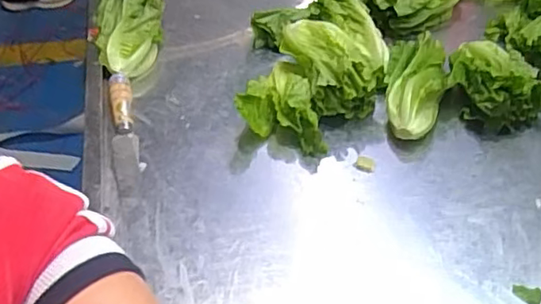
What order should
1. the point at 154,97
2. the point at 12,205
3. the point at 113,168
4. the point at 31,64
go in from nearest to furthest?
the point at 12,205 < the point at 113,168 < the point at 154,97 < the point at 31,64

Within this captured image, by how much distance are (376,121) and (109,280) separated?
1.590ft

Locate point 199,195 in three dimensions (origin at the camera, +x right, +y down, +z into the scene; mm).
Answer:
(-74, 46, 647)

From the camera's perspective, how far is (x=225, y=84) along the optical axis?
79.4 cm

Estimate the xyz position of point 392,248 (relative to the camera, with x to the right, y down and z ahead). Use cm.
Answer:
(12.7, 10.0, 60.0)

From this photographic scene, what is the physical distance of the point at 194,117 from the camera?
74.7 centimetres

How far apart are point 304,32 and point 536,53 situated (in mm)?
331

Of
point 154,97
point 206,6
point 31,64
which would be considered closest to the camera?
point 154,97

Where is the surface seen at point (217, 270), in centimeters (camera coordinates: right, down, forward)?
(-4.8, 11.2, 58.0)

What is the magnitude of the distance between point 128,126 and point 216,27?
10.56 inches

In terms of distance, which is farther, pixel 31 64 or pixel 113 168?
pixel 31 64

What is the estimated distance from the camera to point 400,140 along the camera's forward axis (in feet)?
2.338

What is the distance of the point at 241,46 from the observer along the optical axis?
85.5cm

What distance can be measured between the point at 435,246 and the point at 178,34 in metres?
0.516

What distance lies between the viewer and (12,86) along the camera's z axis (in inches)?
87.06

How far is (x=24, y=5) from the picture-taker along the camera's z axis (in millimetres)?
2488

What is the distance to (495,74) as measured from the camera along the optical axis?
27.20 inches

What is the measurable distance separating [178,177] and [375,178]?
0.222m

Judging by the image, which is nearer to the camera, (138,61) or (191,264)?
(191,264)

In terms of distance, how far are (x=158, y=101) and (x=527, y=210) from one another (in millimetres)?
473

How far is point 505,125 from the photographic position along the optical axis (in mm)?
710

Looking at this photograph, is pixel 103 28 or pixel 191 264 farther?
pixel 103 28

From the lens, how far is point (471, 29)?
0.957 meters
